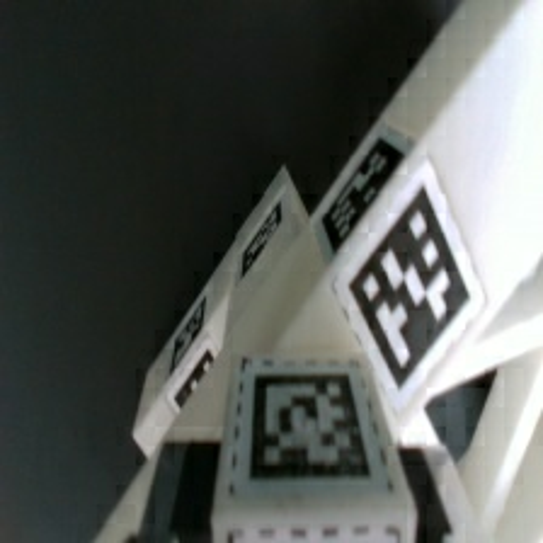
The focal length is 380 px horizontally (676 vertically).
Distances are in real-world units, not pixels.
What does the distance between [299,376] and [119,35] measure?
0.444 ft

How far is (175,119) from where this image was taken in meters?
0.176

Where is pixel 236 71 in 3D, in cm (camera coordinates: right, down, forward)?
(-1.8, -5.0, 17.3)

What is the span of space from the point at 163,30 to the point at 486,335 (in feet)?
0.467

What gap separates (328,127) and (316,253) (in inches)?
3.54

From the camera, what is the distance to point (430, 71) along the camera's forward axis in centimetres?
9.6

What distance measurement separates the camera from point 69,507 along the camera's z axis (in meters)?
0.209

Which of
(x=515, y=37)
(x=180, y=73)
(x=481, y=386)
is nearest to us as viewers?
(x=515, y=37)

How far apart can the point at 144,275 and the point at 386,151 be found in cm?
13.2

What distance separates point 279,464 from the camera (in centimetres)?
6.2

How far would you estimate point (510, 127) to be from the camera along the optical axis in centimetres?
8.0

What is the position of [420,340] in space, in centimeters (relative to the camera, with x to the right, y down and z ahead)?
(3.3, 0.9, 8.8)

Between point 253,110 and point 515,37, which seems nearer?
point 515,37

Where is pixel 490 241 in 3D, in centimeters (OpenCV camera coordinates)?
(4.7, -0.3, 8.5)

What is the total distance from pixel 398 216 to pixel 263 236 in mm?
72

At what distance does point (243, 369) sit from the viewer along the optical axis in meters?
0.081

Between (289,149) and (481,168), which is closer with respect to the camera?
(481,168)

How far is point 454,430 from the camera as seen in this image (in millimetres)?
206

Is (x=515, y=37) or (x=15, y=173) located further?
(x=15, y=173)

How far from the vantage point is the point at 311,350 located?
0.286ft

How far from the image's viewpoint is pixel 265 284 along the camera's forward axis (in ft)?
0.371

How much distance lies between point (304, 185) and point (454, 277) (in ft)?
0.338

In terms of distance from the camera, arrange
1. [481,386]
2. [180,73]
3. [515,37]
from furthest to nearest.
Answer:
[481,386]
[180,73]
[515,37]
